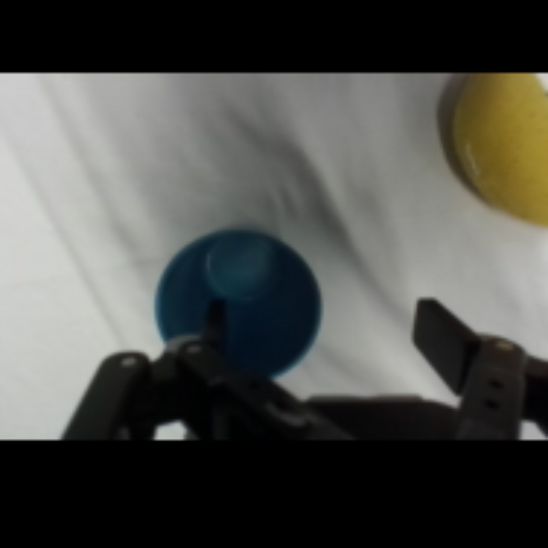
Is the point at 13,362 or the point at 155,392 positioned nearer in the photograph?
the point at 155,392

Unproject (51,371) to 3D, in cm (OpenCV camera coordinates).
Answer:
(-16.6, 7.3, 25.8)

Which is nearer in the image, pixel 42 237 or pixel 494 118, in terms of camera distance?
pixel 494 118

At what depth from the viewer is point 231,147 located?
8.45 inches

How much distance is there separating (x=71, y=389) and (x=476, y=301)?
300 mm

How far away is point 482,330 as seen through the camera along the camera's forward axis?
0.835 feet

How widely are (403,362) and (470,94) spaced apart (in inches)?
6.95

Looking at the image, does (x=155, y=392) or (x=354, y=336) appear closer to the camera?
(x=155, y=392)

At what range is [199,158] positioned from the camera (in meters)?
0.22

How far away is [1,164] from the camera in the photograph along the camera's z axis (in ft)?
0.70

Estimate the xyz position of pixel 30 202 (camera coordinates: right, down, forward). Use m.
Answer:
(-0.158, -0.046, 0.221)

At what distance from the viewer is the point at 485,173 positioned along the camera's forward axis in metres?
0.20

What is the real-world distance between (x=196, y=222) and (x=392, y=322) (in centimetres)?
15.1

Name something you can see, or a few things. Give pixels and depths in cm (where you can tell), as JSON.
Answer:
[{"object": "banana", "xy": [520, 150], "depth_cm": 18.4}, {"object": "blue cup", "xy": [237, 304]}]

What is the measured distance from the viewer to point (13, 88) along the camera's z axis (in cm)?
20.1

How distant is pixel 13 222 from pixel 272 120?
0.18m

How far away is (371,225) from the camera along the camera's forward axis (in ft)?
0.76

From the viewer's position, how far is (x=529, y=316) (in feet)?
0.83
